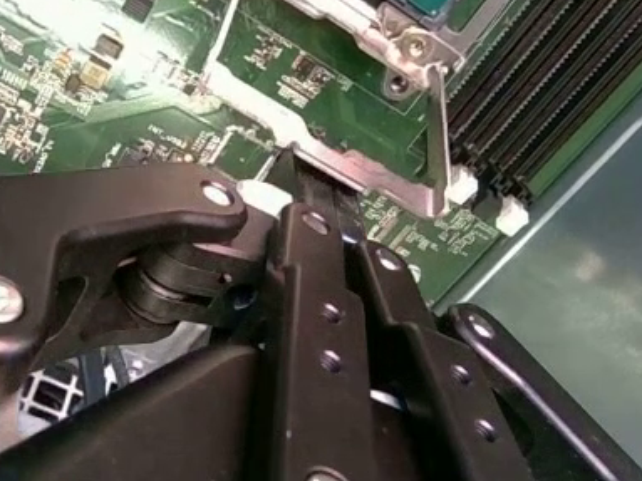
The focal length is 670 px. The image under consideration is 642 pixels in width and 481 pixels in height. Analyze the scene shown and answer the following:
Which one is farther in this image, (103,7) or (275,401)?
(103,7)

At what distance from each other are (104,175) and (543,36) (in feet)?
0.456

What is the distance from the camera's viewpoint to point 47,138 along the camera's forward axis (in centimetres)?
19.6

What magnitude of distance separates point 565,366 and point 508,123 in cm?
7.2

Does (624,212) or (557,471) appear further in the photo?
(624,212)

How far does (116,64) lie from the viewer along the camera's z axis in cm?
18.6

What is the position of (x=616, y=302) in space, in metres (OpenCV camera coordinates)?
(0.077, 0.016, 0.182)

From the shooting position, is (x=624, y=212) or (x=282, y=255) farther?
(x=624, y=212)

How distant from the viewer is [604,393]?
0.172 metres

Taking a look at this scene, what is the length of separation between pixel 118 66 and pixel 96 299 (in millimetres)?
107

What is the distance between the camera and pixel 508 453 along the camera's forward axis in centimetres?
8.5

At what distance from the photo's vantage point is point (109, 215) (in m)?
0.092

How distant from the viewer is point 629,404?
165 millimetres

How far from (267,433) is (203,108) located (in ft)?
0.469

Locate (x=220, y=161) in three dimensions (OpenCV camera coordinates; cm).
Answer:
(-3.2, -2.5, 20.6)

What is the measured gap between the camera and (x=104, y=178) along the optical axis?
101 mm

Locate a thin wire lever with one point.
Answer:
(440,129)

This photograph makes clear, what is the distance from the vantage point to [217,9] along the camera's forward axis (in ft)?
0.592
